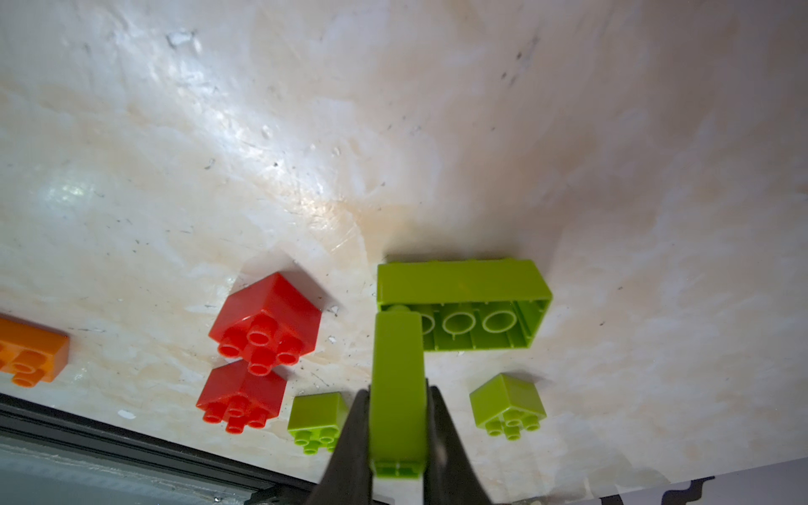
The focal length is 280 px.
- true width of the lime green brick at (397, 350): 1.5 centimetres.
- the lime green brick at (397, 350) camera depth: 8.5 centimetres.
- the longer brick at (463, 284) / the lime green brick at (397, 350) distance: 3.5 centimetres.
